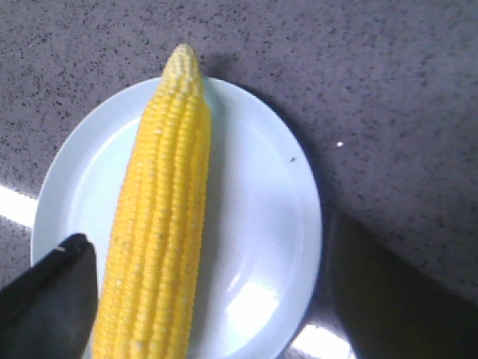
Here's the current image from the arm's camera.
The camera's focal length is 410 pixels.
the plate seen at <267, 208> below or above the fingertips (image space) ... above
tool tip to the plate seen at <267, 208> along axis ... 4.0 in
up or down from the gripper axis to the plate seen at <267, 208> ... down
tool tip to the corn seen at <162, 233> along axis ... 3.0 in
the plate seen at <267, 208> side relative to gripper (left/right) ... right
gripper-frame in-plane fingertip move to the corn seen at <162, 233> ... left 1.0 in, down 1.6 in
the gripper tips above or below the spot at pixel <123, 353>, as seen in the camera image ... above
